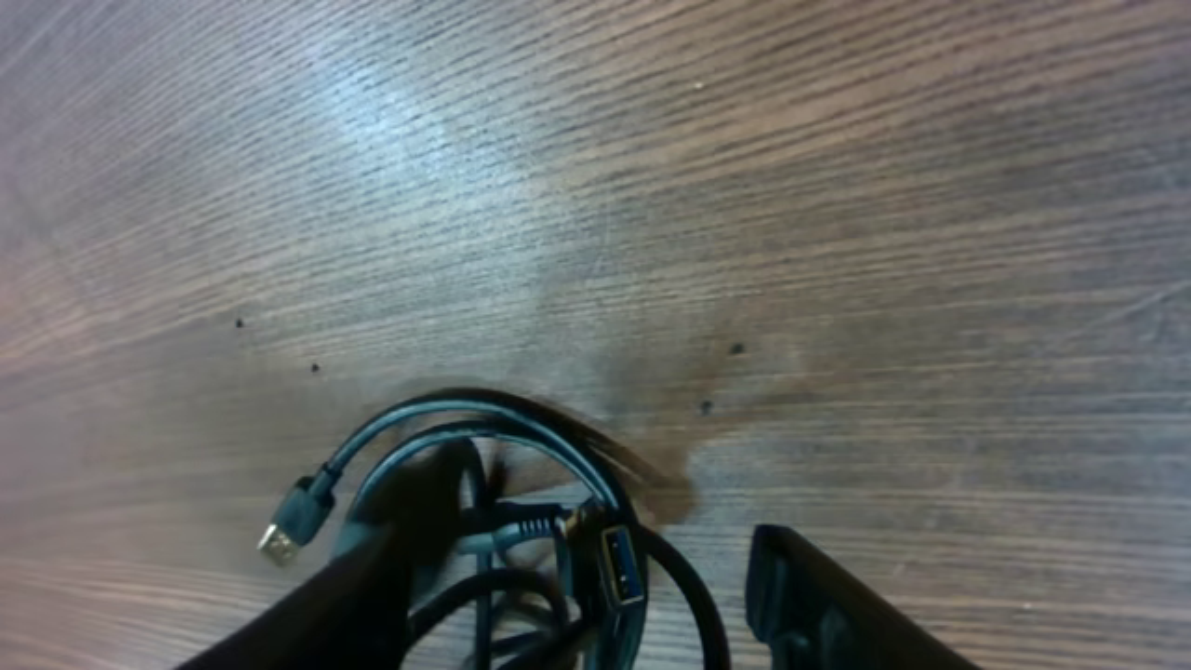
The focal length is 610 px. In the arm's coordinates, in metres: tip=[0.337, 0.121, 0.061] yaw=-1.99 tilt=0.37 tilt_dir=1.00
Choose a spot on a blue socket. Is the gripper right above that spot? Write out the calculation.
Blue socket: pixel (628, 572)
Going straight down, the gripper lands at: (689, 372)
Gap right in the image ≈ -0.008 m
Gap up in the image ≈ -0.049 m
Image right, in the arm's axes = (cos(yaw), sin(yaw)) = (cos(-1.99), sin(-1.99)) = (-0.407, -0.913)
Image up, in the arm's axes = (-sin(yaw), cos(yaw)) = (0.913, -0.407)
Move = gap right * image right + gap up * image up = -0.008 * (-0.407, -0.913) + (-0.049) * (0.913, -0.407) = (-0.041, 0.027) m
New position = tip + move = (0.337, 0.121) + (-0.041, 0.027) = (0.296, 0.148) m
Distance to move = sqrt((-0.041)^2 + 0.027^2) = 0.049 m
Lined up (within 0.02 m)? 0.049 >= 0.02, so no
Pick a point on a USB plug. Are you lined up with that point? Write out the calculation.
USB plug: pixel (289, 533)
Going straight down, the gripper lands at: (689, 372)
Gap right in the image ≈ -0.147 m
Gap up in the image ≈ -0.088 m
Image right, in the arm's axes = (cos(yaw), sin(yaw)) = (cos(-1.99), sin(-1.99)) = (-0.407, -0.913)
Image up, in the arm's axes = (-sin(yaw), cos(yaw)) = (0.913, -0.407)
Move = gap right * image right + gap up * image up = -0.147 * (-0.407, -0.913) + (-0.088) * (0.913, -0.407) = (-0.021, 0.170) m
New position = tip + move = (0.337, 0.121) + (-0.021, 0.170) = (0.316, 0.291) m
Distance to move = sqrt((-0.021)^2 + 0.170^2) = 0.171 m
Lined up (within 0.02 m)? 0.171 >= 0.02, so no
